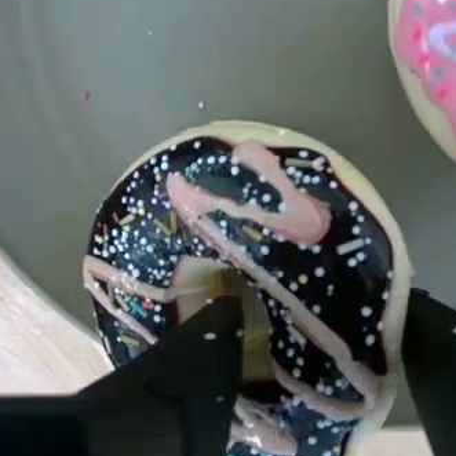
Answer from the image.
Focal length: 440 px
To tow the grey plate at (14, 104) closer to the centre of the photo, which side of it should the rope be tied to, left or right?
right
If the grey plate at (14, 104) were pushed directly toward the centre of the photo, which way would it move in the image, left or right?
right
